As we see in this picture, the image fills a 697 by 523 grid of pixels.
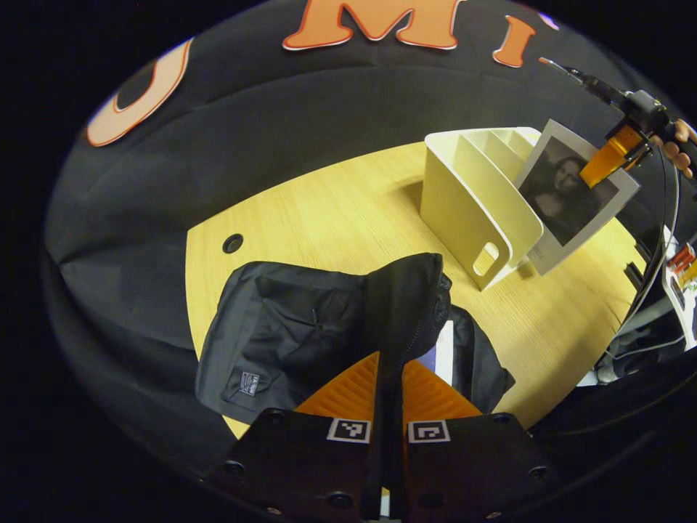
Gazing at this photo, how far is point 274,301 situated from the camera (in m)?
0.36

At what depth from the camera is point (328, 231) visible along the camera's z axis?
49.5cm

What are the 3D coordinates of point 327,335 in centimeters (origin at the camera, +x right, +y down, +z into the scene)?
(-3.5, 12.6, 33.6)

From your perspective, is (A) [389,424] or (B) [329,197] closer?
(A) [389,424]

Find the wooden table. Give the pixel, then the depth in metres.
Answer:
(331, 211), 0.525 metres

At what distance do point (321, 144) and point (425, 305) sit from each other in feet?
1.78

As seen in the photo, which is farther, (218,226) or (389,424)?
(218,226)

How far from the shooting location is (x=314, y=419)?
2.62 inches

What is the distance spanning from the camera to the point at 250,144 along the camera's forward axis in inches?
16.98

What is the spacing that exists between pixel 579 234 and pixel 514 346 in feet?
0.81

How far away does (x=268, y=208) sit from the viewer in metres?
0.57

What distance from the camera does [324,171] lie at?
0.61m

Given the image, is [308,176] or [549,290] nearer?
[549,290]

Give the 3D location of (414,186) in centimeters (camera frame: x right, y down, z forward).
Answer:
(16.0, -21.5, 53.3)

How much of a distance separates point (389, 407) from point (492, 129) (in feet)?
1.79

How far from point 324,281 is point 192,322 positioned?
0.37m

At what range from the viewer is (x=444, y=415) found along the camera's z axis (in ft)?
0.22

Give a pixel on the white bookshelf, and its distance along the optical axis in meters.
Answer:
(469, 203), 0.298 meters

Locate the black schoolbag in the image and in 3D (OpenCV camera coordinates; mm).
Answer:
[273, 334], at (-125, 130, 344)

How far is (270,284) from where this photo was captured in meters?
0.36
